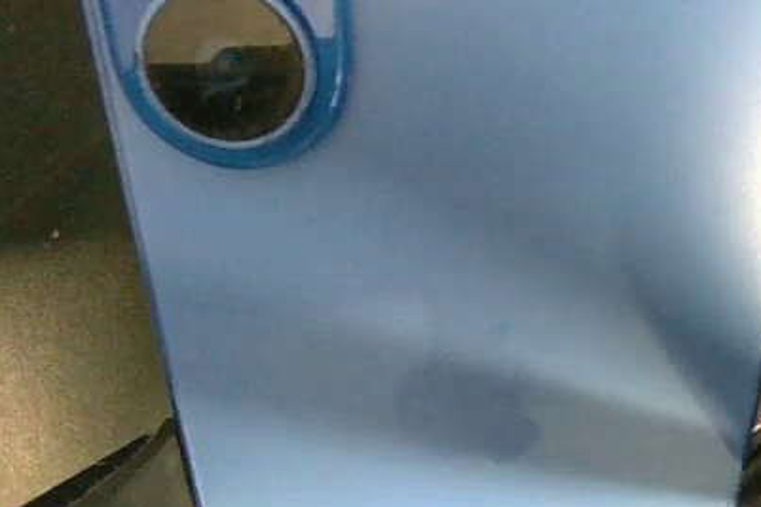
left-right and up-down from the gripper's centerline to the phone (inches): left 0 / up 2
